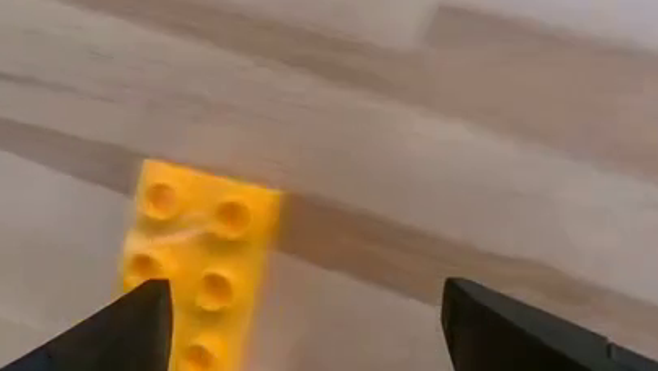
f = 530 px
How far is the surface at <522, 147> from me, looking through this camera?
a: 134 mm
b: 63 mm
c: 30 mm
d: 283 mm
a
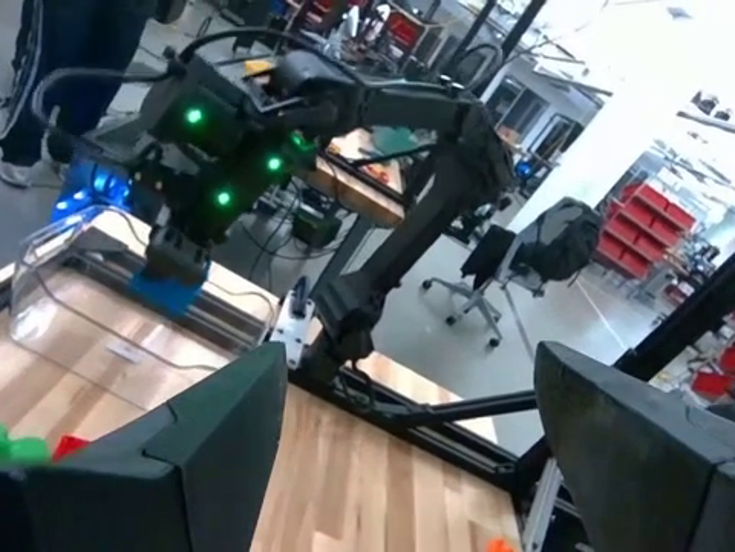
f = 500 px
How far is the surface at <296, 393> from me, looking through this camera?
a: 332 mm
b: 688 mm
b
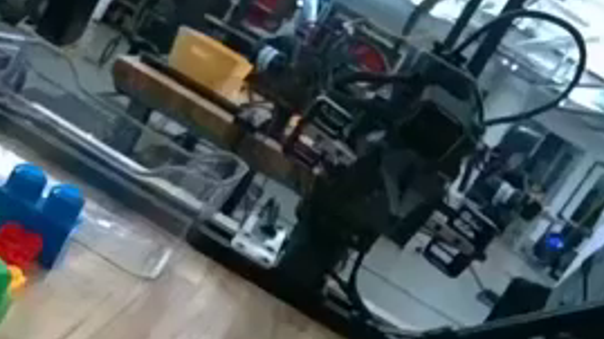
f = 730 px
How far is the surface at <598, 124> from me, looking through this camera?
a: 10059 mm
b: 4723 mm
b
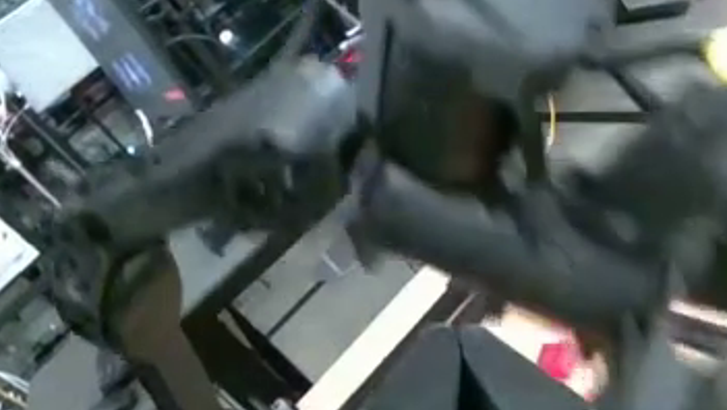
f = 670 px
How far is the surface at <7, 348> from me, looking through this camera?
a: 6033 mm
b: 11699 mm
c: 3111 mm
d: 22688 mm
c
